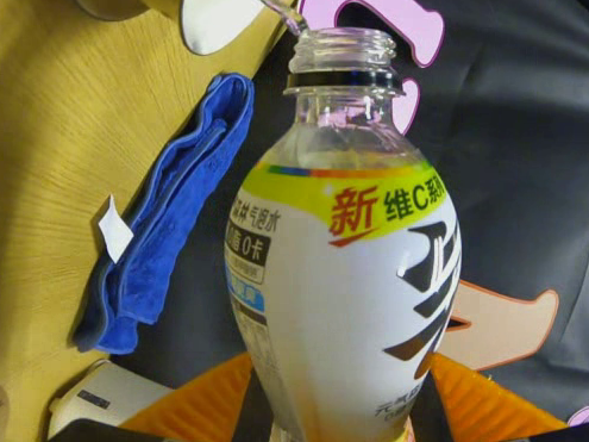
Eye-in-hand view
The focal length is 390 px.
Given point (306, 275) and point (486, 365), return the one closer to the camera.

point (306, 275)

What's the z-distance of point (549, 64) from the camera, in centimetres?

65.4

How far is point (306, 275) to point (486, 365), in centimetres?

64.7

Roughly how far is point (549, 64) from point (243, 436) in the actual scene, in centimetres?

93.2

